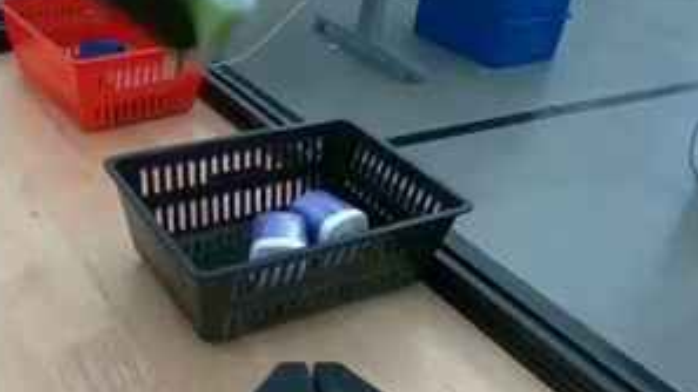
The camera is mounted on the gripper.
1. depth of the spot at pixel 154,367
About 0.327 m.
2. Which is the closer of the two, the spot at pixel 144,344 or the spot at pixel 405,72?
The spot at pixel 144,344.
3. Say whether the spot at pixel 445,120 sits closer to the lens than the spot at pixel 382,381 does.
Nope.
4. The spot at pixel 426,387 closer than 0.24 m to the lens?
Nope.
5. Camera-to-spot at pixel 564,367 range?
About 0.352 m.
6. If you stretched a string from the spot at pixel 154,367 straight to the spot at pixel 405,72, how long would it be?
About 2.542 m.
